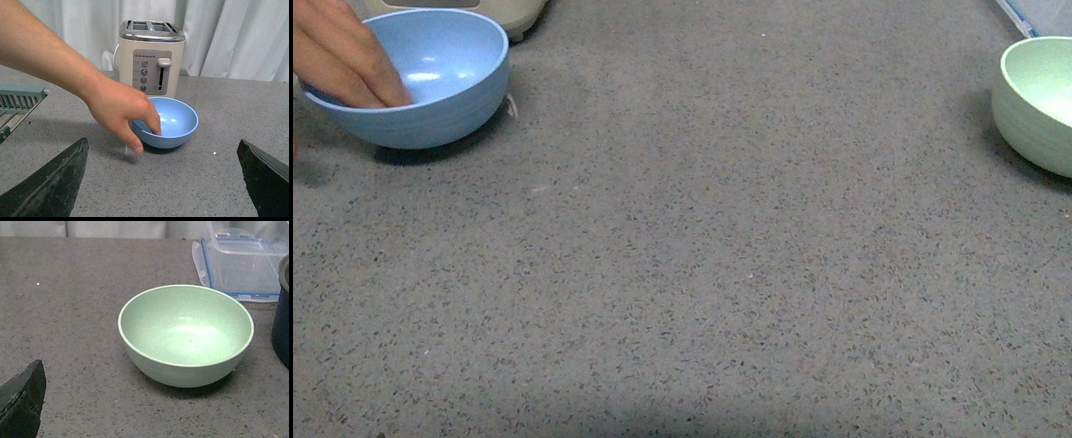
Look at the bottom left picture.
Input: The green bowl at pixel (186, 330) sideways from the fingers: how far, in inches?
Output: 1.2 inches right
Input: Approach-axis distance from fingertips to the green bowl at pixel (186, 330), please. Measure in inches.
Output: 10.4 inches
